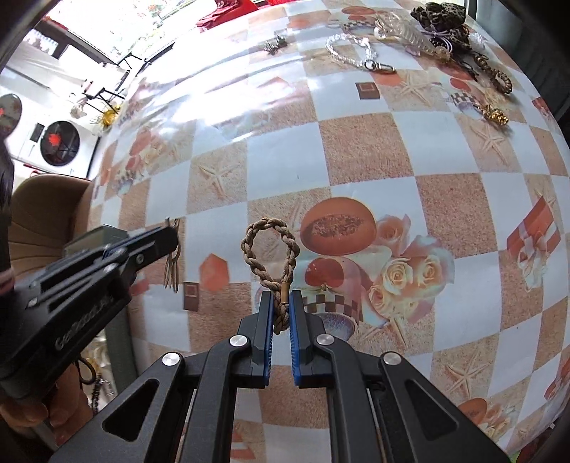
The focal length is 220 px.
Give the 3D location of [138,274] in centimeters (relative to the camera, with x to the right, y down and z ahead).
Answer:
(-15.7, 3.4, 20.7)

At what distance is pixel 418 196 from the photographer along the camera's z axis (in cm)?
13.2

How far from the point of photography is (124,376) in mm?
170

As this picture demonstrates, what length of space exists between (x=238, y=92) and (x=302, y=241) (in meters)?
0.185

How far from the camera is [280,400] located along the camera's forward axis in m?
0.140

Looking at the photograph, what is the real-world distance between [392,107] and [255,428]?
30.5cm

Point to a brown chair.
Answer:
(46, 210)

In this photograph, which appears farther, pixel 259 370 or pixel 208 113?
pixel 208 113

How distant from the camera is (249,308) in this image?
0.160 meters

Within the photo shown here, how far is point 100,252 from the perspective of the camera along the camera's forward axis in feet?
0.400

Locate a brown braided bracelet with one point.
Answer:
(269,245)

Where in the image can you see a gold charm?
[495, 114]

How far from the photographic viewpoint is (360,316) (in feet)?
0.438

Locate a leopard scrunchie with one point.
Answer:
(445, 17)

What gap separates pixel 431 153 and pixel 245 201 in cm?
15.7

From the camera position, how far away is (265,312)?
9.6 cm

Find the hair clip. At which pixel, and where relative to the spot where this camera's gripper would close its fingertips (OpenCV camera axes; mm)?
(172, 265), offset (-102, -15, 61)

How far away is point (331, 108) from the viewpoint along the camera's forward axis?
0.535ft

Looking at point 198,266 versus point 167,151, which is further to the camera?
point 167,151

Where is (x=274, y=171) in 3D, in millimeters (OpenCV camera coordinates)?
(-4, -58, 170)

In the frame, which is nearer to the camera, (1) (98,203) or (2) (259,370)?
(2) (259,370)

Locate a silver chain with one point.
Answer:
(356, 53)

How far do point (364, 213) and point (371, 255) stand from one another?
1.15 inches
